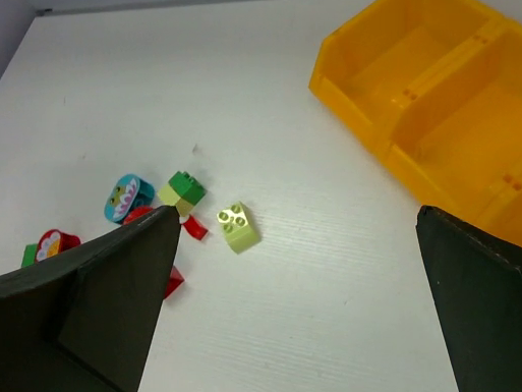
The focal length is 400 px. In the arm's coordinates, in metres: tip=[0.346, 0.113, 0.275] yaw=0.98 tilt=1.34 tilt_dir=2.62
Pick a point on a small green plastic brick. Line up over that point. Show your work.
Small green plastic brick: pixel (241, 236)
Going straight down, the gripper lands at: (382, 305)
Gap right in the image: about -0.143 m
Gap up in the image: about 0.074 m
Image right, in the arm's axes = (cos(yaw), sin(yaw)) = (cos(0.98), sin(0.98)) = (0.557, 0.830)
Image up, in the arm's axes = (-sin(yaw), cos(yaw)) = (-0.830, 0.557)
Move = gap right * image right + gap up * image up = -0.143 * (0.557, 0.830) + 0.074 * (-0.830, 0.557) = (-0.141, -0.077) m
Target = tip + move = (0.346, 0.113) + (-0.141, -0.077) = (0.205, 0.036) m
Distance to move = sqrt((-0.141)^2 + (-0.077)^2) = 0.161 m
Already lined up (within 0.02 m)? 0.161 >= 0.02, so no
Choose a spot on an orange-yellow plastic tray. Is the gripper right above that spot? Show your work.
Orange-yellow plastic tray: pixel (485, 119)
Going straight down, the gripper lands at: (382, 305)
Gap right in the image: about 0.125 m
Gap up in the image: about 0.181 m
Image right, in the arm's axes = (cos(yaw), sin(yaw)) = (cos(0.98), sin(0.98)) = (0.557, 0.830)
Image up, in the arm's axes = (-sin(yaw), cos(yaw)) = (-0.830, 0.557)
Move = gap right * image right + gap up * image up = 0.125 * (0.557, 0.830) + 0.181 * (-0.830, 0.557) = (-0.081, 0.205) m
Target = tip + move = (0.346, 0.113) + (-0.081, 0.205) = (0.265, 0.318) m
Distance to move = sqrt((-0.081)^2 + 0.205^2) = 0.220 m
Lined up (within 0.02 m)? 0.220 >= 0.02, so no
